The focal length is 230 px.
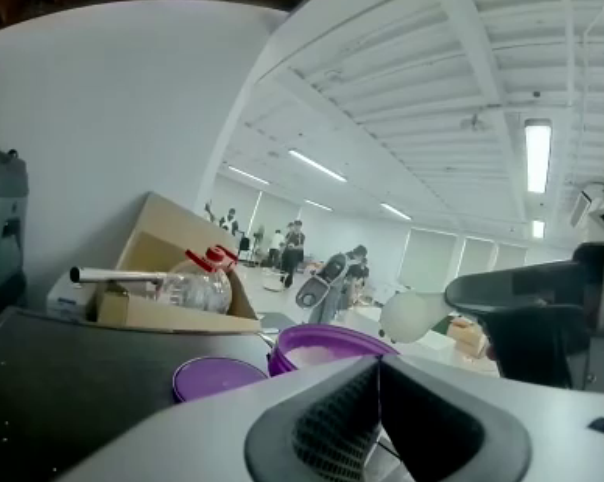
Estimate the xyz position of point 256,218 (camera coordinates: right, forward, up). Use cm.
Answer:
(-105.3, 556.8, 51.0)

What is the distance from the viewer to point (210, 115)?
51.98 inches

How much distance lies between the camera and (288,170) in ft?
15.817

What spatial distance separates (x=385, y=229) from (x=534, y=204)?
2950 millimetres

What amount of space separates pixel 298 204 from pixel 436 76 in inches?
175.31

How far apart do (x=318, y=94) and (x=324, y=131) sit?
0.795m

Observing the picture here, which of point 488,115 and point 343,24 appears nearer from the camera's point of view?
point 343,24

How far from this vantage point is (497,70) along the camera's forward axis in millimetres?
993

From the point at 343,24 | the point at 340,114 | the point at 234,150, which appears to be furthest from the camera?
the point at 234,150

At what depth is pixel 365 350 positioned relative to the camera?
1.042 ft

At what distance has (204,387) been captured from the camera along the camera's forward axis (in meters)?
0.354

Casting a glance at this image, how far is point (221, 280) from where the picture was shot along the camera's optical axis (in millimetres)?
853

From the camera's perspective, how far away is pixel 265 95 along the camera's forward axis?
264.5 cm

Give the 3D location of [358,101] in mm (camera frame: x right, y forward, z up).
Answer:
(516, 2201, 1456)

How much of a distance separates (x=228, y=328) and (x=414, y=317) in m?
0.718

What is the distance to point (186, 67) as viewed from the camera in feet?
3.733

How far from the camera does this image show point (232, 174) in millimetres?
5355

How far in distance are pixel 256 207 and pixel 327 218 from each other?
5.461 feet

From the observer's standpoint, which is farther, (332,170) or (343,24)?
(332,170)

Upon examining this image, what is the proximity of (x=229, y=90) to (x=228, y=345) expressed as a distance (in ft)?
4.656

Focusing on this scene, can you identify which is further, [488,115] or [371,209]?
[371,209]

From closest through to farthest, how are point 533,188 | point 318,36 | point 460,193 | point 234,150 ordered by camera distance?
point 318,36 < point 533,188 < point 460,193 < point 234,150

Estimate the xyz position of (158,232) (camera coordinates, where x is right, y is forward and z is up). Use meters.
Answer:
(-0.714, 1.158, 0.041)
